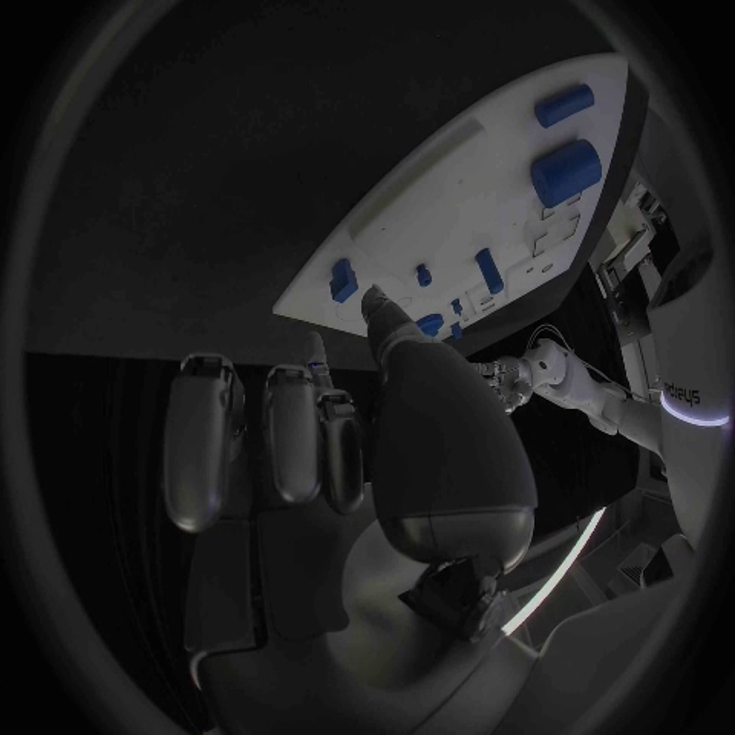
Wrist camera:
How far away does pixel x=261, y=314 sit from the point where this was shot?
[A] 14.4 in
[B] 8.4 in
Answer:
B
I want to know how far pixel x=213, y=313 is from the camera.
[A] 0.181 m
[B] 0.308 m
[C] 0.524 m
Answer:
A
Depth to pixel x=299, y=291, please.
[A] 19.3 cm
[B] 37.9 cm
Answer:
A
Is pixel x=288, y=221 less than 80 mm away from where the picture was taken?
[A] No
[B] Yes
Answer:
A
